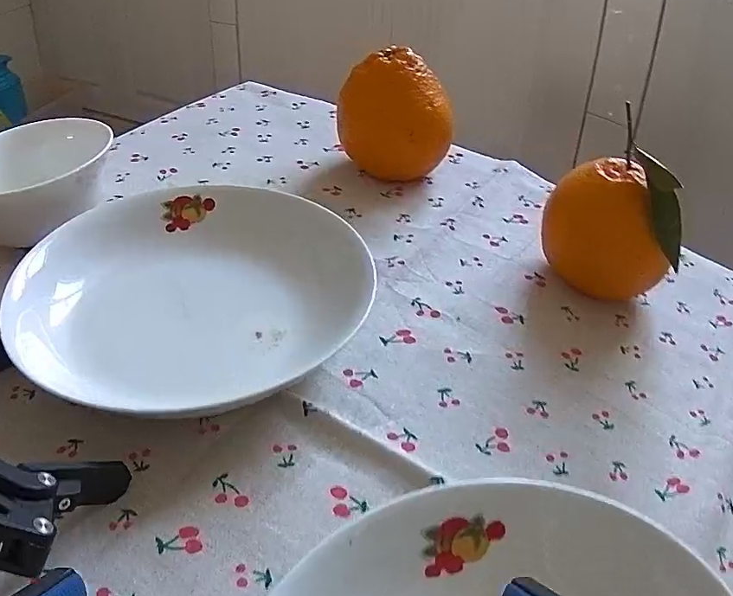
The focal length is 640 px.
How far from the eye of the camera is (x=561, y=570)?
208mm

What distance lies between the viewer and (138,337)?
30.5 centimetres

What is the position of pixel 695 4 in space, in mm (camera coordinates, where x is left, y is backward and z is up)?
(-476, -781, 446)

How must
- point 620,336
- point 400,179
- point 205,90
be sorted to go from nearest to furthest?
point 620,336, point 400,179, point 205,90

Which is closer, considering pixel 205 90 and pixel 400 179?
pixel 400 179

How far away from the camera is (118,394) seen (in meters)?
0.276

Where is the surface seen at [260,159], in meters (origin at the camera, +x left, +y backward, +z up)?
(0.076, -0.467, 0.104)

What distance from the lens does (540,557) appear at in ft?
0.686

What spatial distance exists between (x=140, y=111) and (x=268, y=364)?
1545mm

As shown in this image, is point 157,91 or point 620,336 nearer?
point 620,336

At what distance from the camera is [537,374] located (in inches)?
12.28

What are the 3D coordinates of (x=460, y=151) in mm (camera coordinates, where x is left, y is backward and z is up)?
(-75, -499, 117)

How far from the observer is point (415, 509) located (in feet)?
0.663

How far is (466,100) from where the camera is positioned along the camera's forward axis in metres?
1.102

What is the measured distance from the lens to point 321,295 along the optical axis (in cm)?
32.0

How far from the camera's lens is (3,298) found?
0.276 meters

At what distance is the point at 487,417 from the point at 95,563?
17.9 centimetres

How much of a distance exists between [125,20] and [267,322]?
1.469 metres

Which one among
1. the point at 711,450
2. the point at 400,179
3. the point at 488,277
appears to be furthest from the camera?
the point at 400,179

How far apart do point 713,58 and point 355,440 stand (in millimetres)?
862

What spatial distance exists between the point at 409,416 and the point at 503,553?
0.285ft

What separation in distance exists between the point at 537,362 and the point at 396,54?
224 millimetres

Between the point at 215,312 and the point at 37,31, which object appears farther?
the point at 37,31
